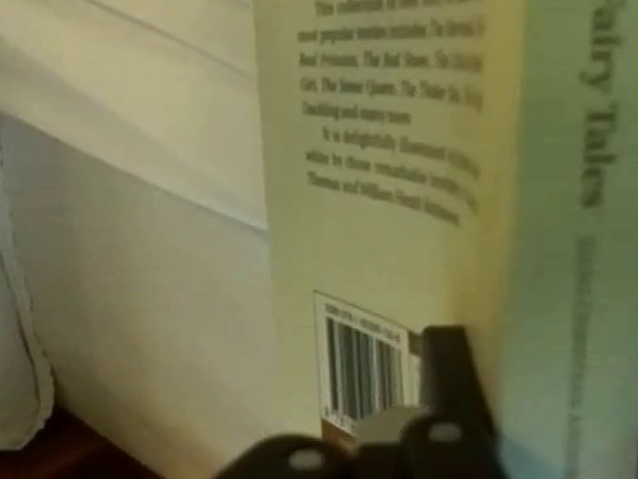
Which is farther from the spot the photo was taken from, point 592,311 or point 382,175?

Point 382,175

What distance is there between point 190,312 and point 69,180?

0.124 m

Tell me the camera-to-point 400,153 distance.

0.168 m

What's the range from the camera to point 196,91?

0.389 m

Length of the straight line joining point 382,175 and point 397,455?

0.064 m

